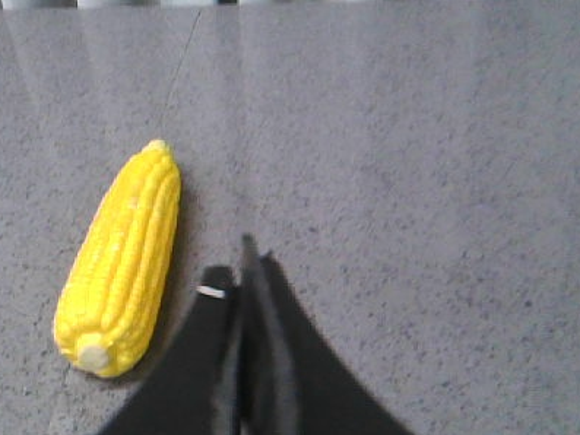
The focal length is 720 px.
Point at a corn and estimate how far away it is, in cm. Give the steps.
Pixel: (121, 259)
Opposite edges: (83, 243), (169, 271)
Size in the image = sqrt((169 - 83)^2 + (271 - 243)^2) = 90 px
Actual size ≈ 4.9 cm
Depth = focal length * actual size / size in the image = 720 * 4.9 / 90 = 39.2 cm
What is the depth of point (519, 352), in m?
0.36
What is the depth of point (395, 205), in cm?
46.0
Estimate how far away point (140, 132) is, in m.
0.56
